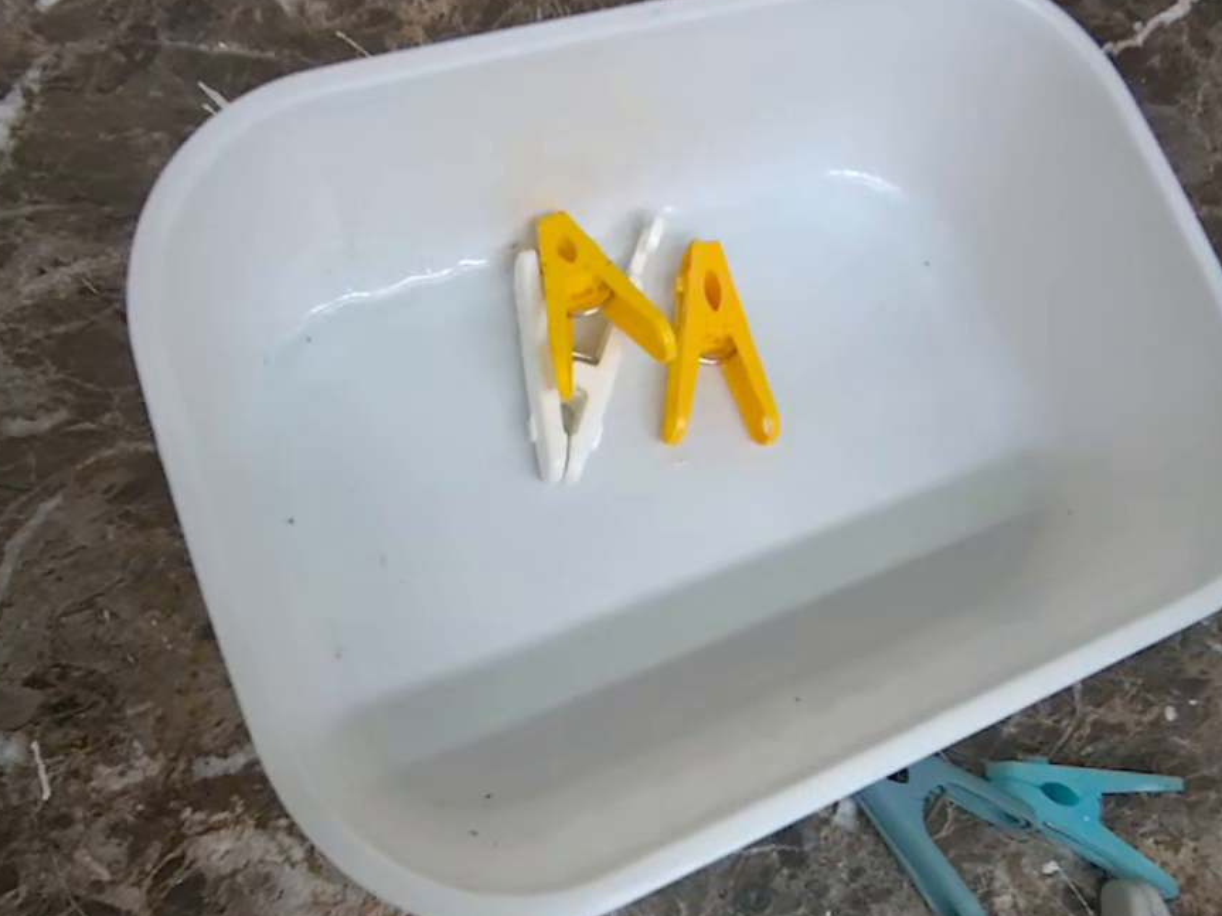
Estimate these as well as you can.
At what distance from the camera does the white clothespin at (551, 455) appear? Use inches.
=> about 9.5 inches
how wide the storage box at (678, 712) is? Use inches.
=> about 6.4 inches
depth of the storage box at (678, 712)
Use inches.
=> about 9.5 inches
